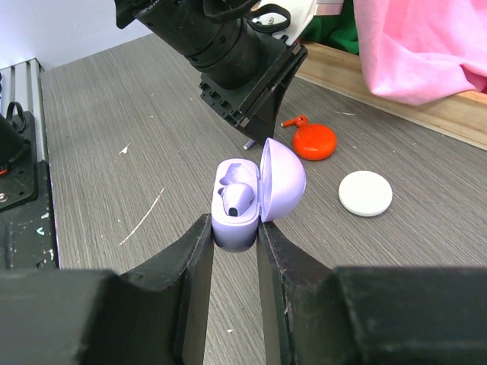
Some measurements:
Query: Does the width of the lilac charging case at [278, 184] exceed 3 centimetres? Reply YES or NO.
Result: YES
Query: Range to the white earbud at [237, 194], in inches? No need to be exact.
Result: Close to 5 inches.
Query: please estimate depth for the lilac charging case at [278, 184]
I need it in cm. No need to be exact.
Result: Approximately 12 centimetres.
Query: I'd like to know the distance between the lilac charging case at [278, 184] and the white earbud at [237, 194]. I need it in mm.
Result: Just about 17 millimetres.
